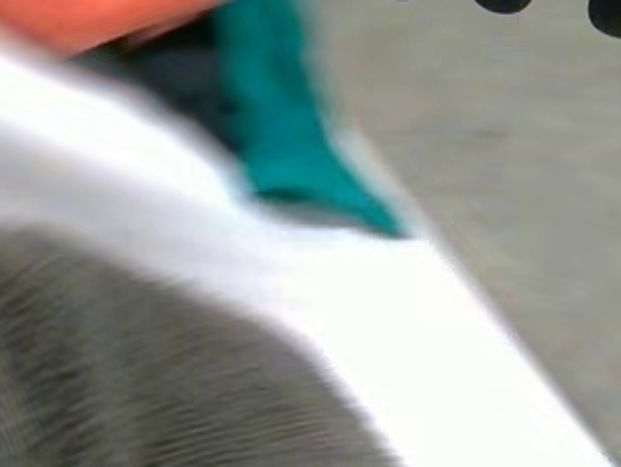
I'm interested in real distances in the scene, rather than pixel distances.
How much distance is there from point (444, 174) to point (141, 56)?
0.374m

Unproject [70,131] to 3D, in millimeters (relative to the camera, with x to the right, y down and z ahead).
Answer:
(-122, -52, 405)

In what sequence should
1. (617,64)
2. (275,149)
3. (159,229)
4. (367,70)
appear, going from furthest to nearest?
(367,70) → (617,64) → (275,149) → (159,229)

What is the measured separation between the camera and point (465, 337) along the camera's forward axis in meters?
0.609

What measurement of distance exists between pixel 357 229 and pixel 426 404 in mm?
188

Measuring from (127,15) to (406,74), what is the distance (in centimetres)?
42.3

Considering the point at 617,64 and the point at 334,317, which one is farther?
the point at 617,64

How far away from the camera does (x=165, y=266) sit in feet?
1.223

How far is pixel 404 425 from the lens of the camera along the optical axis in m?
0.420

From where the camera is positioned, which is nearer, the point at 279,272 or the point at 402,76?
the point at 279,272

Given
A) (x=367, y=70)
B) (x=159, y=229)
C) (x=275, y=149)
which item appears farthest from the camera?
(x=367, y=70)

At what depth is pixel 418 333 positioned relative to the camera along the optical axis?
21.25 inches

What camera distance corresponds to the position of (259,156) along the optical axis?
48.4 centimetres

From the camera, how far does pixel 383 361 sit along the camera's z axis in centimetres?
46.1

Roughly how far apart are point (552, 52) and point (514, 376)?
0.294 m

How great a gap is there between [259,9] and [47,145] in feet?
0.630

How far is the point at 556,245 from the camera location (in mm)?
699

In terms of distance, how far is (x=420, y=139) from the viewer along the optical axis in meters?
0.794

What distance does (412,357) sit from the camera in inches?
19.60

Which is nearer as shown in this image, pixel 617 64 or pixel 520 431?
pixel 520 431

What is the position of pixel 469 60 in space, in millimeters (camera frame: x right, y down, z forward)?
(148, -162, 778)

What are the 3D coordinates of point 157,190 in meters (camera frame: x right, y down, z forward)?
(-0.081, -0.022, 0.422)

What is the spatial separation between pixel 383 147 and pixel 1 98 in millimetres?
488
